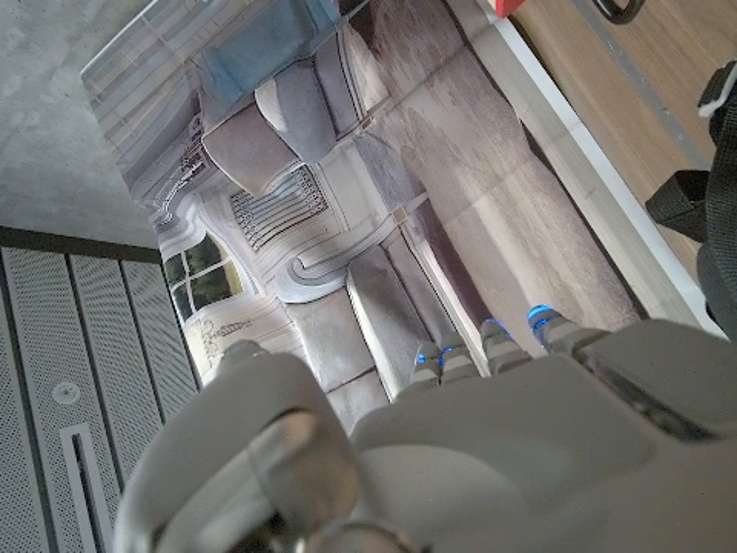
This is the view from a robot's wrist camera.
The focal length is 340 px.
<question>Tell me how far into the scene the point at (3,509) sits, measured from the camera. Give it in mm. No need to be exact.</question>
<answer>896</answer>
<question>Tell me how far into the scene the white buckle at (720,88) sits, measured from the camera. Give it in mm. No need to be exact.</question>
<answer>200</answer>
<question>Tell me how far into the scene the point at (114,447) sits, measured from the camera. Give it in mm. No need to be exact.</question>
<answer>1169</answer>
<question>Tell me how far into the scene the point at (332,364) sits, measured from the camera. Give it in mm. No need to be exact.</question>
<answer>679</answer>
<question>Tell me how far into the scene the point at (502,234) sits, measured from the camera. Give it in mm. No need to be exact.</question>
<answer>525</answer>
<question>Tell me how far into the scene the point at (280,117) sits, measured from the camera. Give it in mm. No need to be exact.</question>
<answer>700</answer>
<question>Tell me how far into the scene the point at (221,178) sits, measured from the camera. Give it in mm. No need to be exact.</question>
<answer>773</answer>
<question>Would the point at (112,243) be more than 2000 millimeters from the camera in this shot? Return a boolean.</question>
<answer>false</answer>
